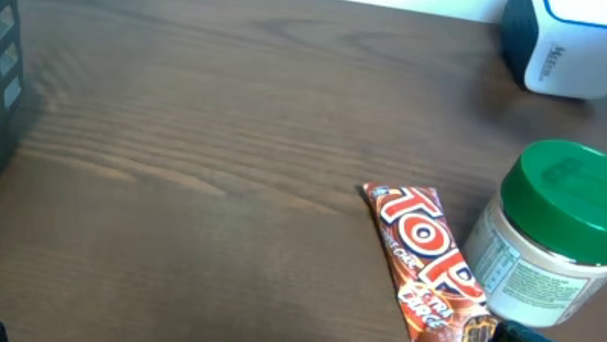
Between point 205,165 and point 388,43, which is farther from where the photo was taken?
point 388,43

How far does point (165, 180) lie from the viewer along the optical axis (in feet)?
1.039

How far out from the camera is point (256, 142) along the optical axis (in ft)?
1.197

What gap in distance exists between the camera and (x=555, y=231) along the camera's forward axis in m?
0.246

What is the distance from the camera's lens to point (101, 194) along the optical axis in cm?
29.7

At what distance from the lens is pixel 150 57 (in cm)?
42.3

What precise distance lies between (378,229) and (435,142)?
0.384 feet

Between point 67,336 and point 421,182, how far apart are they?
25.2cm

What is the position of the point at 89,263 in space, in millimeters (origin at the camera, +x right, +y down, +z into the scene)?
(-118, 51, 259)

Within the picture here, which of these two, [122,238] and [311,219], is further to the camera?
[311,219]

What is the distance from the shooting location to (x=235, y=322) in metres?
0.253

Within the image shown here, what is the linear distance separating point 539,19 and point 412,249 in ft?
0.934

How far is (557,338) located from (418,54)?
312mm

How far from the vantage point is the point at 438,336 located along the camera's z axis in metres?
0.252

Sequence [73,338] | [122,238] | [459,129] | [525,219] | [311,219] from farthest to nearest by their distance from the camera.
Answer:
[459,129], [311,219], [122,238], [525,219], [73,338]

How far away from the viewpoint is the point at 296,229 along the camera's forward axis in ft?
1.015

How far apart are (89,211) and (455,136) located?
0.289 m

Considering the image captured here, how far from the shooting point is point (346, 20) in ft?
1.805

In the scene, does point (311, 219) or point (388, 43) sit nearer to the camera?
point (311, 219)

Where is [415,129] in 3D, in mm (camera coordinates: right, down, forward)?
(89, -34, 418)

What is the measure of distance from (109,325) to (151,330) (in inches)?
0.84

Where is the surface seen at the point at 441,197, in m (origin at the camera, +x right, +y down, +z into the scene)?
(0.095, 0.019, 0.360)

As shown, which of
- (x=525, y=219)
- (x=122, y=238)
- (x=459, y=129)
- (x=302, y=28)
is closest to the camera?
(x=525, y=219)
